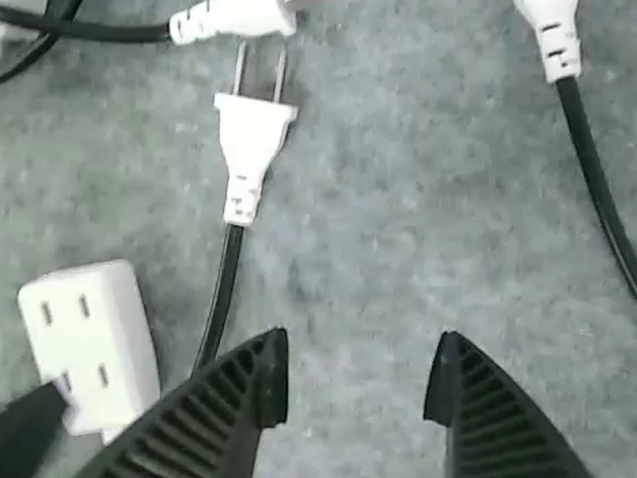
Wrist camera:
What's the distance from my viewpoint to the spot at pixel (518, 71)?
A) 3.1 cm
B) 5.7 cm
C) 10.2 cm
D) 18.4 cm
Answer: D
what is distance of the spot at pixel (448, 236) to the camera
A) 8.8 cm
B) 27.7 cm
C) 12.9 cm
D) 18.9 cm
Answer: D
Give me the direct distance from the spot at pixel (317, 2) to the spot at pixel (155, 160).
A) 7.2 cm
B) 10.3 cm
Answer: A
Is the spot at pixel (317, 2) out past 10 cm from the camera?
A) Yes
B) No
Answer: A
